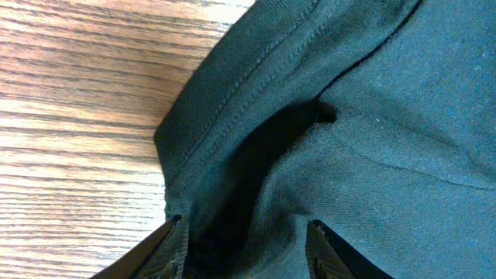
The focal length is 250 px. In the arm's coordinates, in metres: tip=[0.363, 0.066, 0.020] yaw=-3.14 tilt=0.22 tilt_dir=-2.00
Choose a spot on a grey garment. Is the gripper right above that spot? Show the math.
Grey garment: at (384, 173)
Where the gripper would land: (241, 198)
Offset right in the picture ~ 0.072 m
Offset up in the picture ~ 0.010 m
Picture right, in the arm's axes = (cos(yaw), sin(yaw)) = (cos(-3.14), sin(-3.14)) = (-1.000, -0.002)
Picture up, in the arm's axes = (-sin(yaw), cos(yaw)) = (0.002, -1.000)
Move = offset right * picture right + offset up * picture up = 0.072 * (-1.000, -0.002) + 0.010 * (0.002, -1.000) = (-0.072, -0.010) m
New position = tip + move = (0.363, 0.066) + (-0.072, -0.010) = (0.291, 0.056) m
Length of the move = sqrt((-0.072)**2 + (-0.010)**2) = 0.073 m
Lined up (within 0.02 m)? 0.073 >= 0.02, so no
